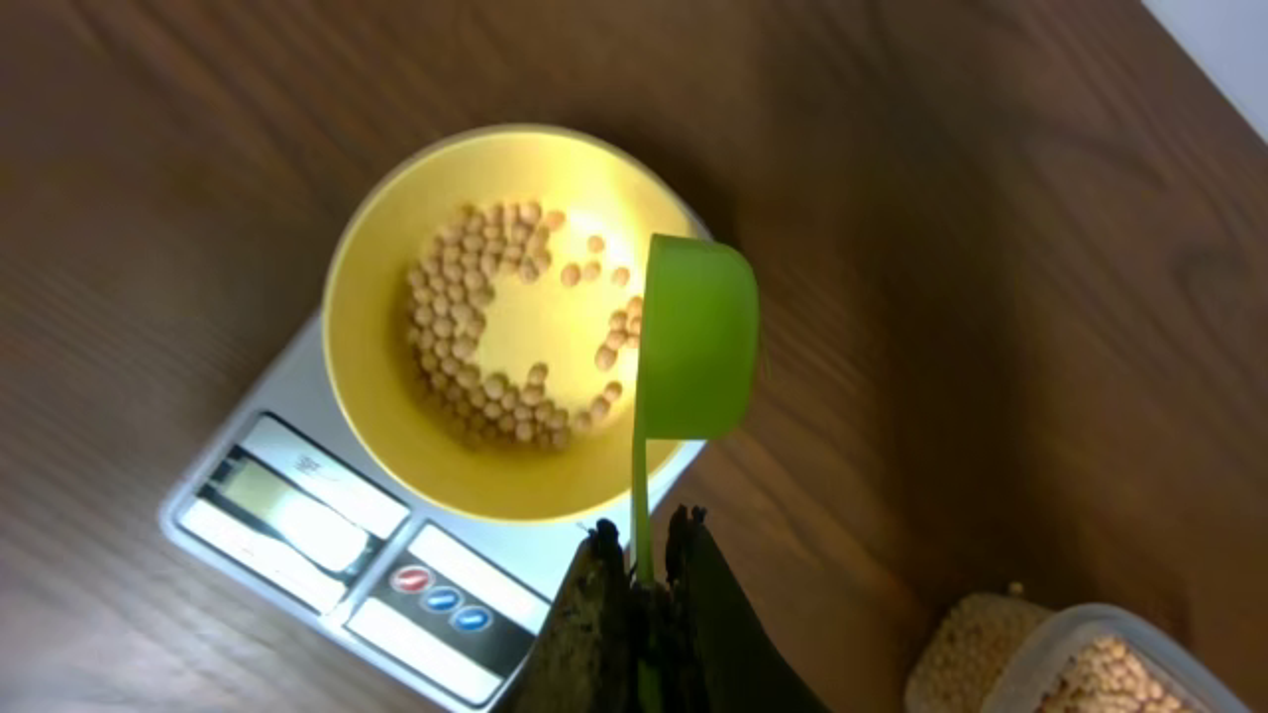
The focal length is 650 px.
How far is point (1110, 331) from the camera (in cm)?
35.1
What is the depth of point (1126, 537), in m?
0.360
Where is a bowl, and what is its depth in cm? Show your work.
Pixel: (518, 161)
Opposite edges: (440, 505), (556, 129)
Span in pixels = √((556 − 440)² + (505 − 129)²) = 393 px
Actual span ≈ 11.7 cm
Distance from the camera = focal length × actual span / span in pixels = 650 × 11.7 / 393 = 19.4 cm
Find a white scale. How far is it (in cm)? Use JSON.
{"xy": [424, 585], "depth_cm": 25.2}
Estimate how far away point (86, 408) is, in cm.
23.8
